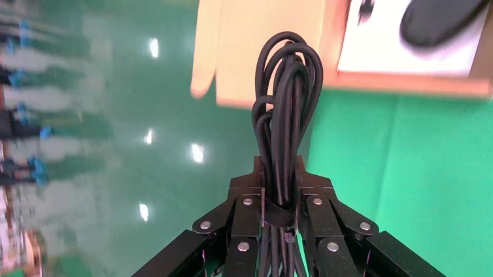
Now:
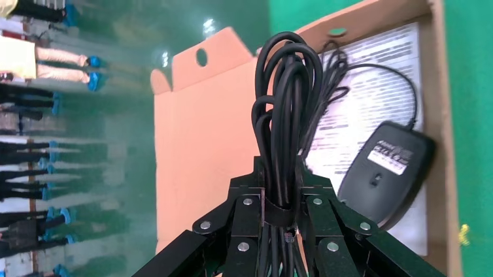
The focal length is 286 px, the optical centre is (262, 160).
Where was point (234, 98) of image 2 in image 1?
out of view
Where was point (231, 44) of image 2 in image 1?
out of view
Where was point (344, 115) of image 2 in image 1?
out of view
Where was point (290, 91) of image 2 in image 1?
moved
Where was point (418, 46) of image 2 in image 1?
out of view
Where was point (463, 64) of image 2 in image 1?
out of view
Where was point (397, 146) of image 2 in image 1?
out of view
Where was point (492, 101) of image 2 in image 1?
out of view
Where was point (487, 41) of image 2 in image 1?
out of view
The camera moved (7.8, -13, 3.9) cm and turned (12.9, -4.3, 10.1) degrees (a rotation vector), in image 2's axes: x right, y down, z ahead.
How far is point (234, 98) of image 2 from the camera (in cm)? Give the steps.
In image 1: out of view, so can't triangulate
Depth ≈ 38.8 cm
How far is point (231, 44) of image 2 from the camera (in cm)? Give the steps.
In image 1: out of view, so can't triangulate
Depth ≈ 38.8 cm
